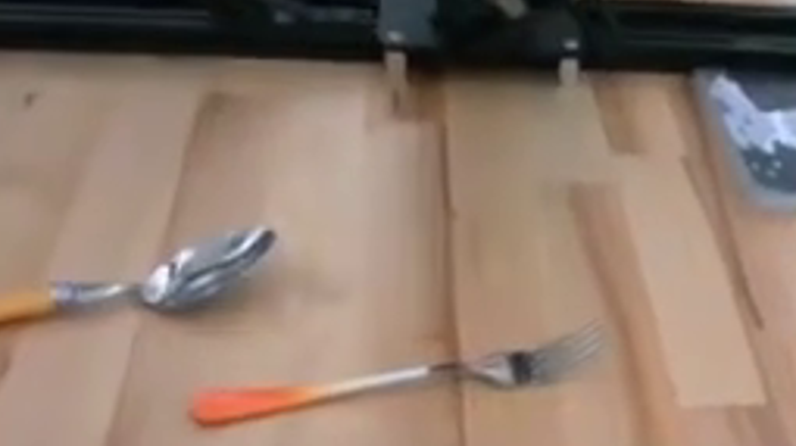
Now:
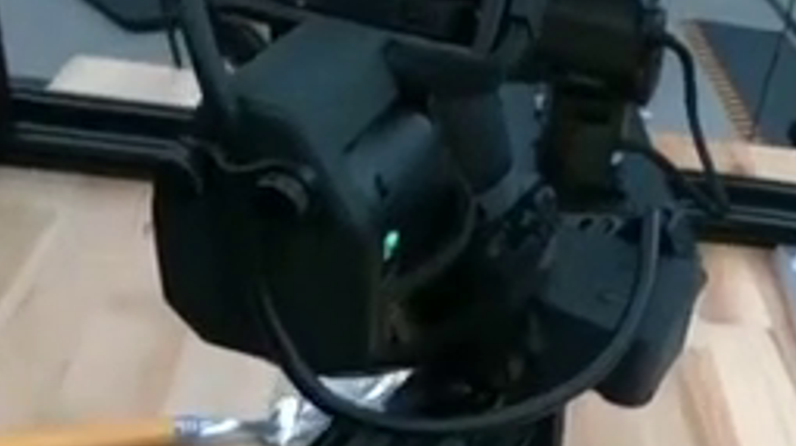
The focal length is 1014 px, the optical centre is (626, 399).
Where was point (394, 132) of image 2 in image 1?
moved
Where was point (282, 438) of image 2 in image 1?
[162, 298]
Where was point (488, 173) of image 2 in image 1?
moved
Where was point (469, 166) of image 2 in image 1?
moved
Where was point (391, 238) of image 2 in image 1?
moved
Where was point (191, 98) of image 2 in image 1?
out of view
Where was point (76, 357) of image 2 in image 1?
out of view
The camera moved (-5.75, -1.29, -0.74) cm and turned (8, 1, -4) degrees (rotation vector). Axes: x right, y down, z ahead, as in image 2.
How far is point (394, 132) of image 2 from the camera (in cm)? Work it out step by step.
In image 1: it moved, so can't triangulate
Depth ≈ 26.4 cm
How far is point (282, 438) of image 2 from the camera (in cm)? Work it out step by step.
In image 1: (162, 298)
Lens distortion: small
Corrected for the turn = (162, 298) rotated by (-8, -1, 4) degrees = (147, 407)
Disparity in x = 147 - 282 = -135 px
Pixels from centre = 147 - 626 = -479 px
Depth = (focal length × move right - pixels from centre × move ahead) / disparity = (1014 × (-5.75) - (-479) × (-0.74)) / (-135) = (-5830.5 - 354.46) / (-135) = -6184.96 / (-135) = 45.8 cm
